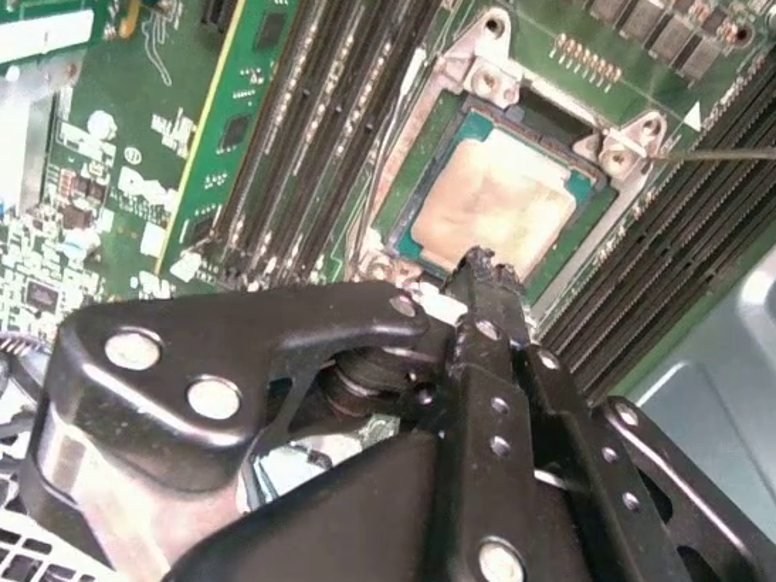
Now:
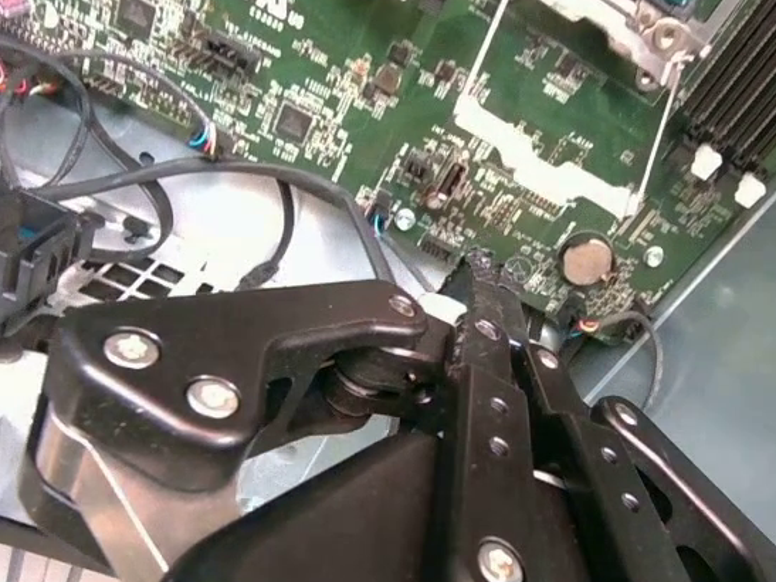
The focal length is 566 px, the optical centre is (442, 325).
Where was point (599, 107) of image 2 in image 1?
hidden
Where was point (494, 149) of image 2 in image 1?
hidden
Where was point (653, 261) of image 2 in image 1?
hidden
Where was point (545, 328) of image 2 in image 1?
hidden
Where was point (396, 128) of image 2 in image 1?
hidden
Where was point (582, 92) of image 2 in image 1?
hidden
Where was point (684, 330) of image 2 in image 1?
hidden
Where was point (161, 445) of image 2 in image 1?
on the gripper
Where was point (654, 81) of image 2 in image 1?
hidden
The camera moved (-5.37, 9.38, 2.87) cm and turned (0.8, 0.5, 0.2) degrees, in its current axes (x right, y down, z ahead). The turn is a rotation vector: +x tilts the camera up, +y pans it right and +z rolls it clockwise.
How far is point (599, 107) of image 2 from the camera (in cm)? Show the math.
Same point in image 1: hidden, so can't triangulate
Depth ≈ 19.6 cm
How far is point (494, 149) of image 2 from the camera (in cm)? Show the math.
Same point in image 1: hidden, so can't triangulate
Depth ≈ 20.5 cm
